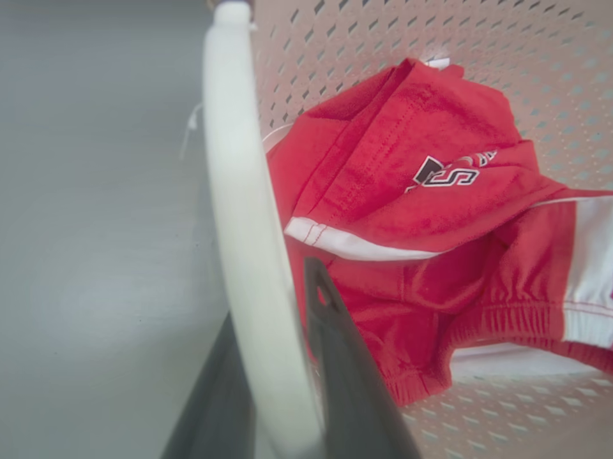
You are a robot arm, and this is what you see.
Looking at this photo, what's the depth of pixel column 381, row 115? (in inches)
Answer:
Depth: 6.9in.
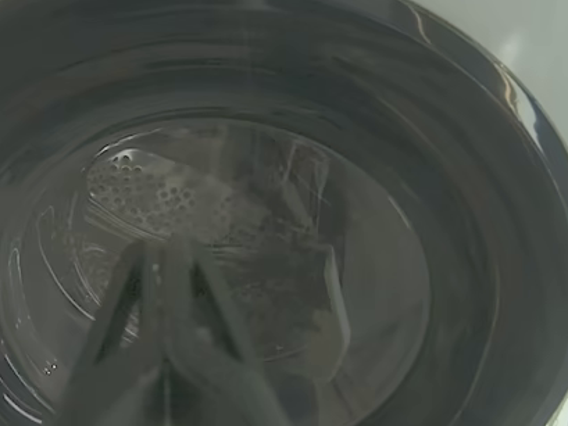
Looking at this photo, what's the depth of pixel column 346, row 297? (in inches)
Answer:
Depth: 19.7in.
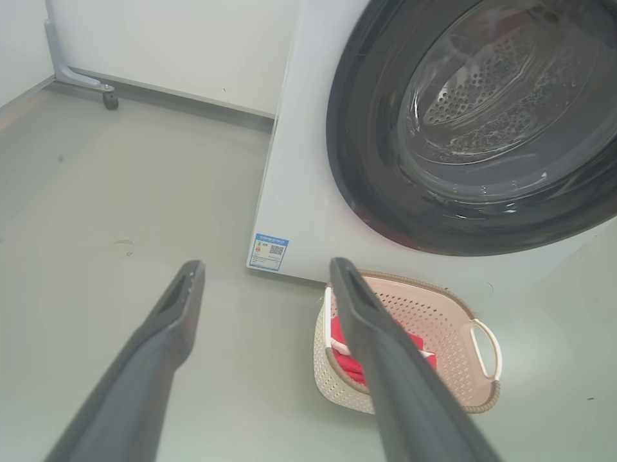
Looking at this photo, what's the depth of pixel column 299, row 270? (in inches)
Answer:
Depth: 28.1in.
